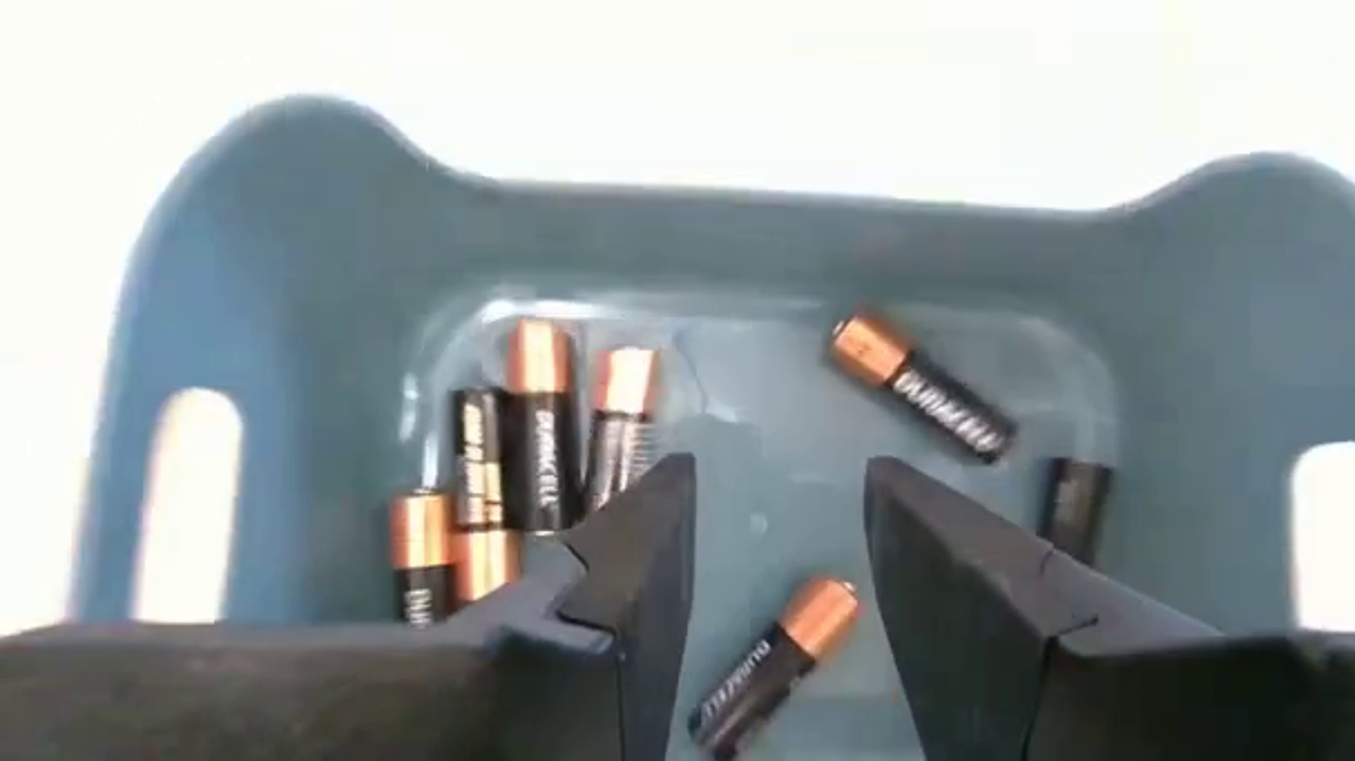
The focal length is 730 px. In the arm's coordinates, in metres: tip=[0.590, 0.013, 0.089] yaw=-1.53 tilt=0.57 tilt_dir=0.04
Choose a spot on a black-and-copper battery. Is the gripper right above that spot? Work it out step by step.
Black-and-copper battery: pixel (811, 628)
Where the gripper would land: (763, 508)
Gap right in the image ≈ 0.010 m
Gap up in the image ≈ -0.027 m
Image right, in the arm's axes = (cos(yaw), sin(yaw)) = (cos(-1.53), sin(-1.53)) = (0.041, -0.999)
Image up, in the arm's axes = (-sin(yaw), cos(yaw)) = (0.999, 0.041)
Move = gap right × image right + gap up × image up = 0.010 × (0.041, -0.999) + (-0.027) × (0.999, 0.041) = (-0.027, -0.011) m
New position = tip + move = (0.590, 0.013) + (-0.027, -0.011) = (0.563, 0.002) m
Distance to move = √((-0.027)² + (-0.011)²) = 0.029 m
Lined up (within 0.02 m)? 0.029 ≥ 0.02, so no
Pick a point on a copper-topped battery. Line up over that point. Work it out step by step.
Copper-topped battery: pixel (539, 362)
Where the gripper would land: (763, 508)
Gap right in the image ≈ -0.053 m
Gap up in the image ≈ 0.033 m
Image right, in the arm's axes = (cos(yaw), sin(yaw)) = (cos(-1.53), sin(-1.53)) = (0.041, -0.999)
Image up, in the arm's axes = (-sin(yaw), cos(yaw)) = (0.999, 0.041)
Move = gap right × image right + gap up × image up = -0.053 × (0.041, -0.999) + 0.033 × (0.999, 0.041) = (0.031, 0.054) m
New position = tip + move = (0.590, 0.013) + (0.031, 0.054) = (0.621, 0.067) m
Distance to move = √(0.031² + 0.054²) = 0.062 m
Already lined up (within 0.02 m)? 0.062 ≥ 0.02, so no
